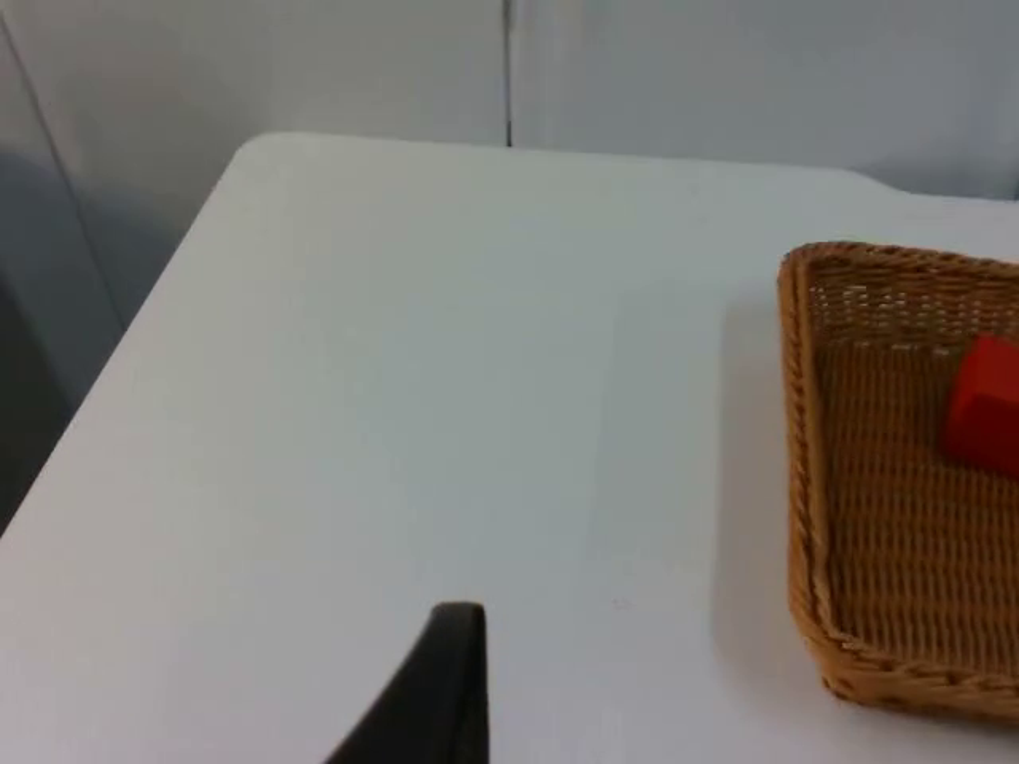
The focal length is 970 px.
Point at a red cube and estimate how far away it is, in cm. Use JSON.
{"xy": [987, 406], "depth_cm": 49.7}
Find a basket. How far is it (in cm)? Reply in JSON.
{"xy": [804, 462], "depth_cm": 46.4}
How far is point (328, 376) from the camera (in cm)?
57.9
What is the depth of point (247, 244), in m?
0.667
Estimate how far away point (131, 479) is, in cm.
51.8
